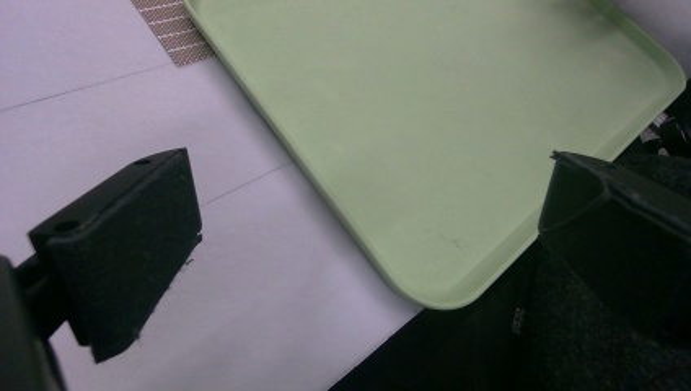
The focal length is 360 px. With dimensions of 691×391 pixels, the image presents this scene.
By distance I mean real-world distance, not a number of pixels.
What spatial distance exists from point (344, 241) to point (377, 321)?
44mm

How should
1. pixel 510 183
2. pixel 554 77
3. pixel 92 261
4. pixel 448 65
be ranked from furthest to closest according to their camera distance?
pixel 554 77, pixel 448 65, pixel 510 183, pixel 92 261

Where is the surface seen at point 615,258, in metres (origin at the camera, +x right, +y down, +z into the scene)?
(0.051, 0.012, 0.066)

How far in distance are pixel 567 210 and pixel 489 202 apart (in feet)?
0.492

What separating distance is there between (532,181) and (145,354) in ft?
0.789

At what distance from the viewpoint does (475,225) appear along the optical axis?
21.1 centimetres

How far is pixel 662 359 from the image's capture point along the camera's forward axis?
198mm

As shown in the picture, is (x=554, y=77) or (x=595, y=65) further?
(x=595, y=65)

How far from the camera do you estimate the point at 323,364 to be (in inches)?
6.28

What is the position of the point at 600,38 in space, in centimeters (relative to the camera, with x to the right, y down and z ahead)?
(24.9, -15.4, 34.3)

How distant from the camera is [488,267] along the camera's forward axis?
0.644ft

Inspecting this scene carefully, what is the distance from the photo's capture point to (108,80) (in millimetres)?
196

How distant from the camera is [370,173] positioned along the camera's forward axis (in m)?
0.209

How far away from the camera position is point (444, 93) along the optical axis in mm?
254

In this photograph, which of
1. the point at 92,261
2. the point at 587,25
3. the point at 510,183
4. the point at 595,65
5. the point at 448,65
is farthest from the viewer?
the point at 587,25

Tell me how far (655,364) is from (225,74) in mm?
302

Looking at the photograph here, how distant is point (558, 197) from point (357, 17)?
23.3cm

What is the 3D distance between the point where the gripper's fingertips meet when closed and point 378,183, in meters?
0.101

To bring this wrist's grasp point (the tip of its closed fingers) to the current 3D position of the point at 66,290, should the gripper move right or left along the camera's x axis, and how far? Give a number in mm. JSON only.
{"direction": "left", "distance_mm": 50}

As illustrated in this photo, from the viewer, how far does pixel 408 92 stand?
24.5 cm

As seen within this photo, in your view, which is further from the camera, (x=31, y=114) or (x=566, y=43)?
(x=566, y=43)

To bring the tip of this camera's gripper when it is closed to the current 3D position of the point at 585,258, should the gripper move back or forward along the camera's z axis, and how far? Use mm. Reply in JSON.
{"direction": "back", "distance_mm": 35}

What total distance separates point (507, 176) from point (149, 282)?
0.222 metres

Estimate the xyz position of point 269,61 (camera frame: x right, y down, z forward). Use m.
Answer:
(-0.049, -0.087, 0.227)

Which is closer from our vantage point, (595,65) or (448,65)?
(448,65)

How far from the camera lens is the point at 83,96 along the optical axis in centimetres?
18.8

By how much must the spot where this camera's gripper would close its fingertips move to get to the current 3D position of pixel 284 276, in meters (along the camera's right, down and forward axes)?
(-0.035, 0.044, 0.066)
